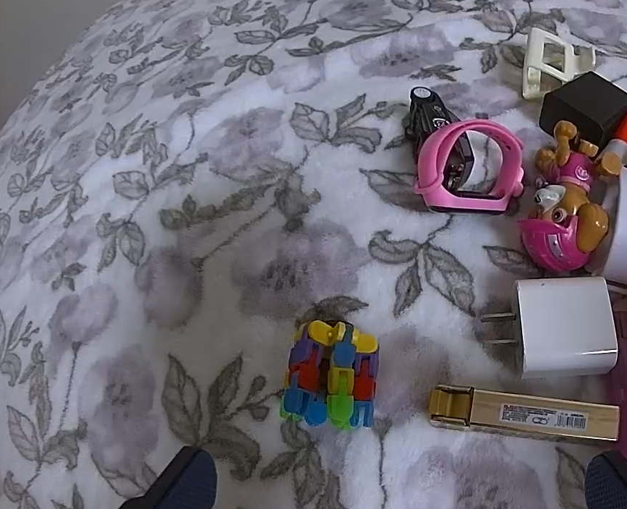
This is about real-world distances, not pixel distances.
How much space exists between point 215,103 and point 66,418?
24.2 cm

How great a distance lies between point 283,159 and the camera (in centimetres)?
28.2

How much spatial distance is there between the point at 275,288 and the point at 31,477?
209mm

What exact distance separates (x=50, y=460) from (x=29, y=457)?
2.6cm

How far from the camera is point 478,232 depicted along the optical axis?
21.7 cm

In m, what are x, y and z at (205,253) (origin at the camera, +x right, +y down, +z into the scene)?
(-0.065, -0.002, 0.261)

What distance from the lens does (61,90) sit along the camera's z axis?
0.49 m

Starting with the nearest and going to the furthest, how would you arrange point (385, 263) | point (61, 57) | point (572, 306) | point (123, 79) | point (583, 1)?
point (572, 306), point (385, 263), point (583, 1), point (123, 79), point (61, 57)

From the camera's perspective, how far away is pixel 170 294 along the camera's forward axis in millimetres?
254

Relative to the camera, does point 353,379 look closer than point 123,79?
Yes

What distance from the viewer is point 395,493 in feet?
0.54

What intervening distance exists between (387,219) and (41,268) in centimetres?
27.3

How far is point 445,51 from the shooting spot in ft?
1.00

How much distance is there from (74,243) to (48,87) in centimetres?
37.3

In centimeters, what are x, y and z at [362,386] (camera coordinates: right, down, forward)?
(1.9, 5.3, 17.4)

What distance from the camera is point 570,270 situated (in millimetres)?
190

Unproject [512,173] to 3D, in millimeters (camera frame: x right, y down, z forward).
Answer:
(103, -46, 215)

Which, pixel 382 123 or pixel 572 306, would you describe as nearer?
pixel 572 306

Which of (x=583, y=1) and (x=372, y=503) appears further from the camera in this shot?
(x=583, y=1)

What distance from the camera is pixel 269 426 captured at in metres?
0.20

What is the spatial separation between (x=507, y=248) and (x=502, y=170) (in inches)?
1.80

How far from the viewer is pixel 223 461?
0.637 feet

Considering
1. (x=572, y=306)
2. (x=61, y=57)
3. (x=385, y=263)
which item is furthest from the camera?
(x=61, y=57)
